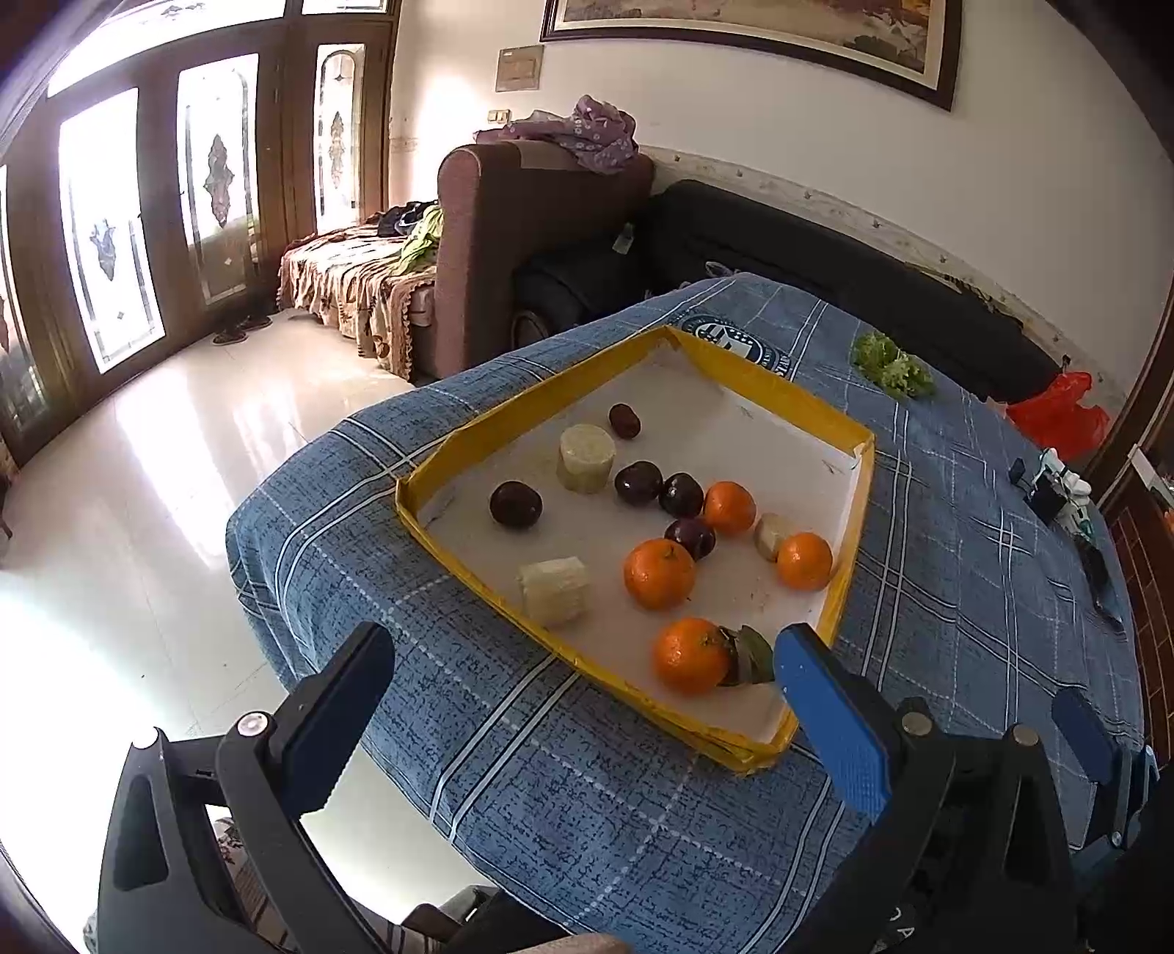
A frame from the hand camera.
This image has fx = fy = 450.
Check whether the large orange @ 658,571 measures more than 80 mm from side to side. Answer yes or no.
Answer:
No.
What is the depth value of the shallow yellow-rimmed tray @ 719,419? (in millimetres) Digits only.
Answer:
375
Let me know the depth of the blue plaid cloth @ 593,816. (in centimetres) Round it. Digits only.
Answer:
15
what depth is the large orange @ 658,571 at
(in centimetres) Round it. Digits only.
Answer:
22
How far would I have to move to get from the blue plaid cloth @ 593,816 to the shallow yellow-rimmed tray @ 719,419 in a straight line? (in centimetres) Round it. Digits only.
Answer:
32
